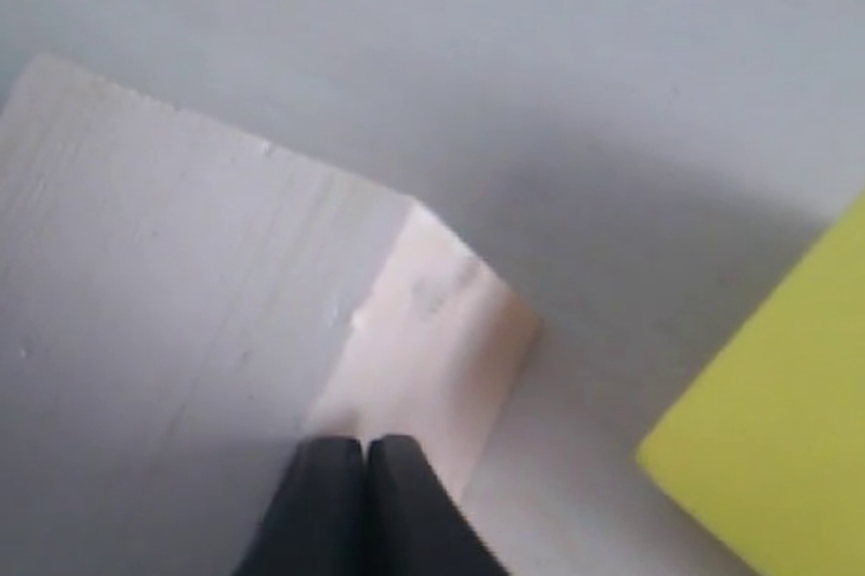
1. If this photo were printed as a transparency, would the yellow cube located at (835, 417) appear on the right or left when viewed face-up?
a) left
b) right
b
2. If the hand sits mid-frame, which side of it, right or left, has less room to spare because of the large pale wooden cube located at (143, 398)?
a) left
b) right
a
